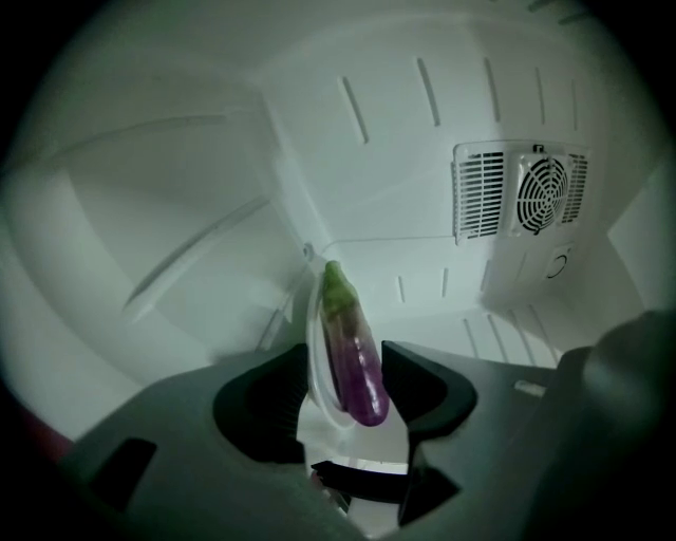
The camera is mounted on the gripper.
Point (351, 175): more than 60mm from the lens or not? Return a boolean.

True

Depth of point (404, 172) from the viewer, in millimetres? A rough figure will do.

121mm

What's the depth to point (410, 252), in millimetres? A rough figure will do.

174mm

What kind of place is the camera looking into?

The inside of a white fridge

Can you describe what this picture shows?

A gripper with black-tipped jaws reaches toward a purple and green eggplant on a white dish inside a mostly empty white fridge with a vented fan on its wall.

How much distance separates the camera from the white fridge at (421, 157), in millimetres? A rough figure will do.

111mm

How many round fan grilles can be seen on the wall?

There is one round fan grille.

